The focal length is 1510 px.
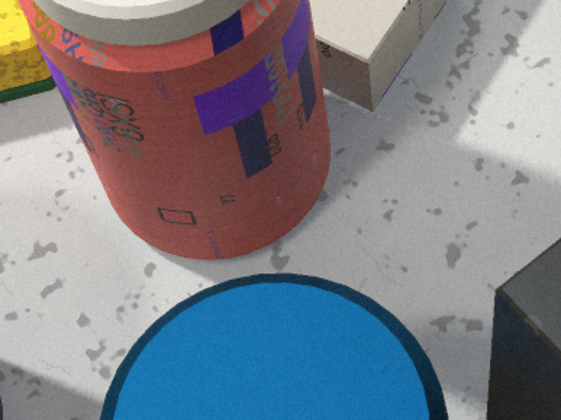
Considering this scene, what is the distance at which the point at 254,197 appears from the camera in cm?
41.7

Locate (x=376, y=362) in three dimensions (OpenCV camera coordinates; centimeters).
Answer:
(2.0, 3.2, 31.7)

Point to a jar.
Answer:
[177,41]

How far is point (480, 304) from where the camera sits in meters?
0.438

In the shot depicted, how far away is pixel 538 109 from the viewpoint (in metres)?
0.464

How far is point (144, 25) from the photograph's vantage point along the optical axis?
1.107 feet

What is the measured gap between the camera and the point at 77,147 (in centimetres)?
47.4

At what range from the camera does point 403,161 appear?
0.460 meters

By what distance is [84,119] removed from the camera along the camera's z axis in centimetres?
38.9

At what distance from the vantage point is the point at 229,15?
0.346m
